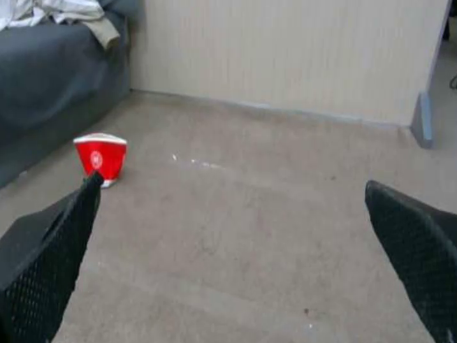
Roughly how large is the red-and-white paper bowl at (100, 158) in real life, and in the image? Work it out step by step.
Actual span ≈ 13.0 cm
Endpoints: (82, 166), (126, 149)
Span in pixels = √((126 − 82)² + (166 − 149)²) = 47 px
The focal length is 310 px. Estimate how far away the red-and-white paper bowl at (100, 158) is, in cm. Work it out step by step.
Depth = focal length × actual span ÷ span in pixels = 310 × 13.0 ÷ 47 = 85.7 cm
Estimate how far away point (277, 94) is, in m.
1.254
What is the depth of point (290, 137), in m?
1.103
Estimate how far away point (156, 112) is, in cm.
126.7
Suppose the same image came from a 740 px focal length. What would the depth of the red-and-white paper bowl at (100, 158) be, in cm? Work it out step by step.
Depth = focal length × actual span ÷ span in pixels = 740 × 13.0 ÷ 47 = 204.7 cm
